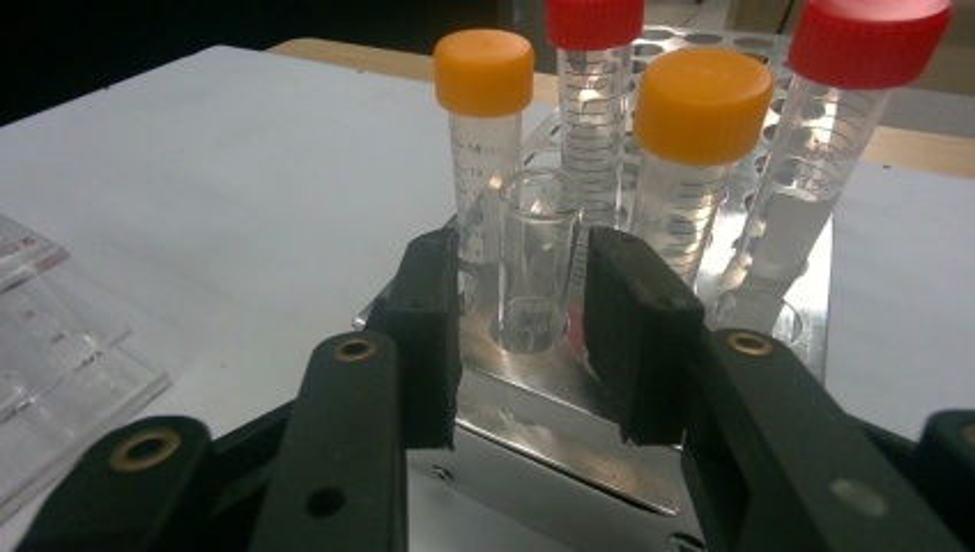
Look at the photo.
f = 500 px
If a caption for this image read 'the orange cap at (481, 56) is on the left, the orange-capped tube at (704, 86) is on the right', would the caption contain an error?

No

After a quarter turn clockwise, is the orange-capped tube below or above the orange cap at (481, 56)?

Below

